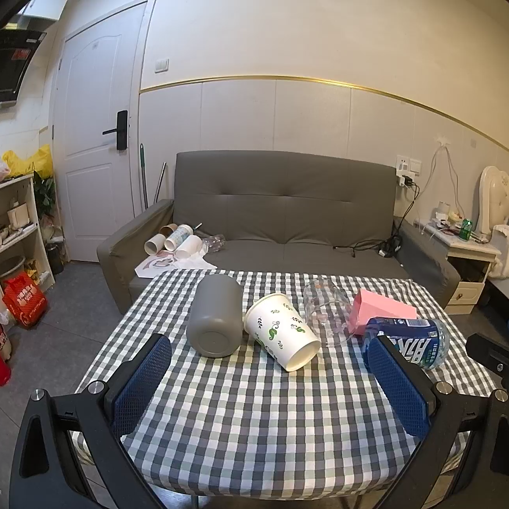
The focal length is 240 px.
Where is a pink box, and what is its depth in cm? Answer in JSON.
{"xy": [381, 311], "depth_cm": 30.6}
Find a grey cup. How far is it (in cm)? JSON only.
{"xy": [215, 319], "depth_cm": 26.5}
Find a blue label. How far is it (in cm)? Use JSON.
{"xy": [407, 345], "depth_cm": 24.1}
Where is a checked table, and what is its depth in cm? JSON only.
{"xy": [262, 423], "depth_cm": 21.0}
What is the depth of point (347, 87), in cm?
95.6
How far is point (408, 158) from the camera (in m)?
1.098
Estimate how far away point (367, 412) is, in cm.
21.9
